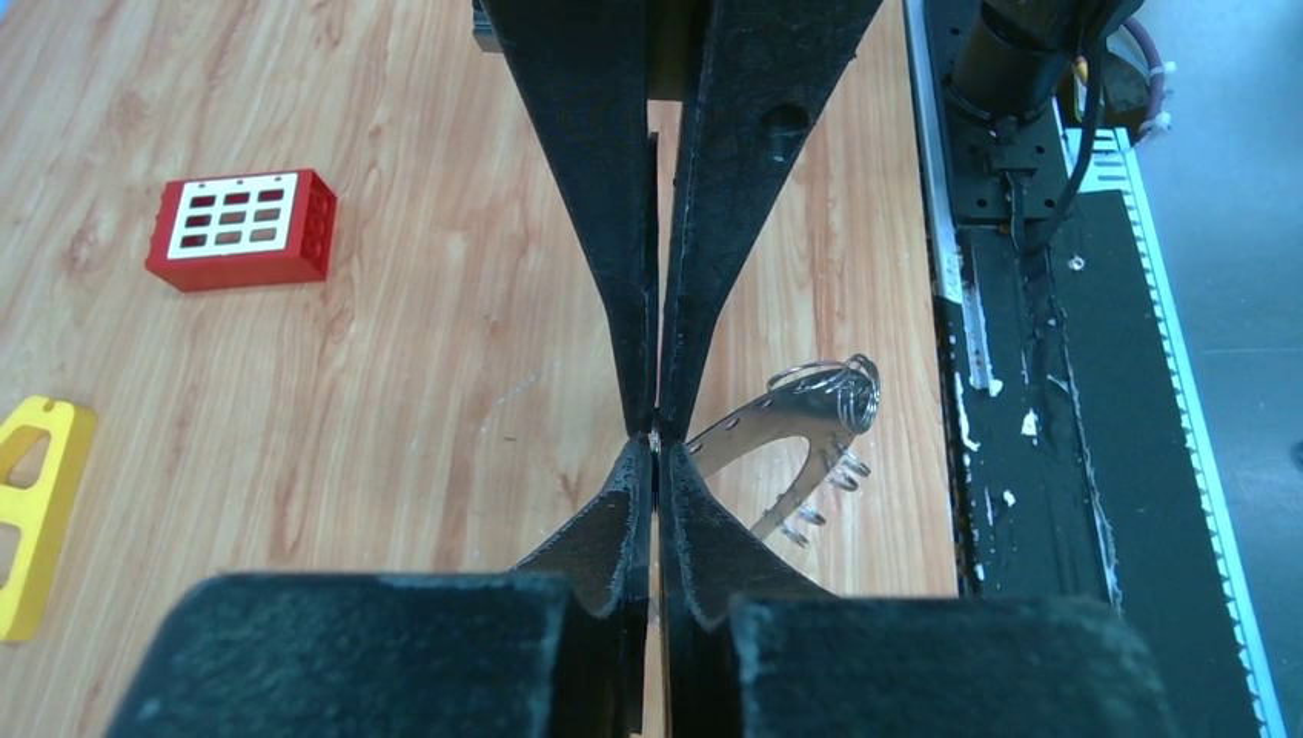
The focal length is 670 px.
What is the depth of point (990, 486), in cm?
35.3
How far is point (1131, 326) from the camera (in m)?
0.376
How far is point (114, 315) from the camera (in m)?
0.422
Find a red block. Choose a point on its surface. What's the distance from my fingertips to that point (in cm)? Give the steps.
Where the fingertips would meet: pixel (657, 453), depth ≈ 14.9 cm
Red block: pixel (246, 226), depth ≈ 40.0 cm
Ahead = object depth − fingertip depth = 40.0 − 14.9 = 25.1 cm
Right of the fingertips ≈ -25.2 cm
Down from the fingertips ≈ -10.8 cm
Total distance = √(ahead² + right² + down²) = √(25.1² + (-25.2)² + (-10.8)²) = 37.2 cm
